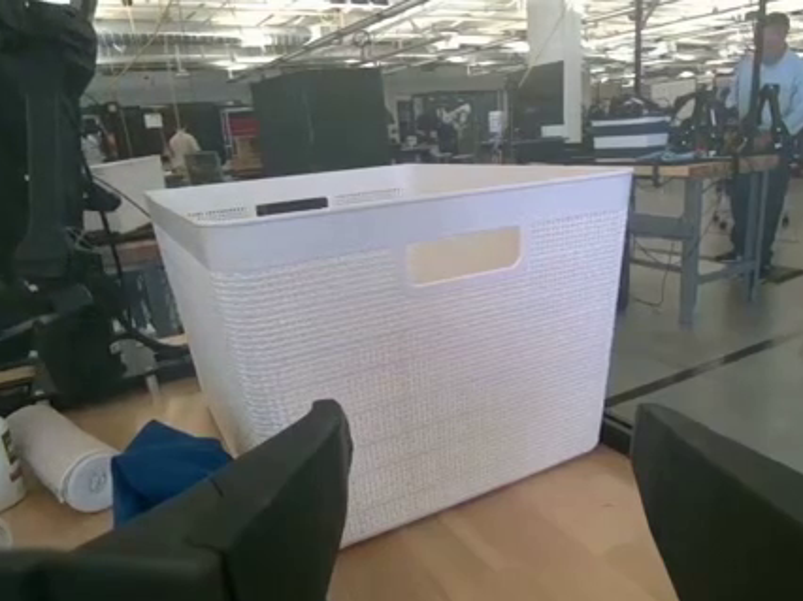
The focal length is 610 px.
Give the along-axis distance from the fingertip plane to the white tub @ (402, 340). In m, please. 0.235
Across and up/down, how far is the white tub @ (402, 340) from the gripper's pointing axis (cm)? left by 3.1, down by 7.2
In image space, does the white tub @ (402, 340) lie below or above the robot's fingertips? above
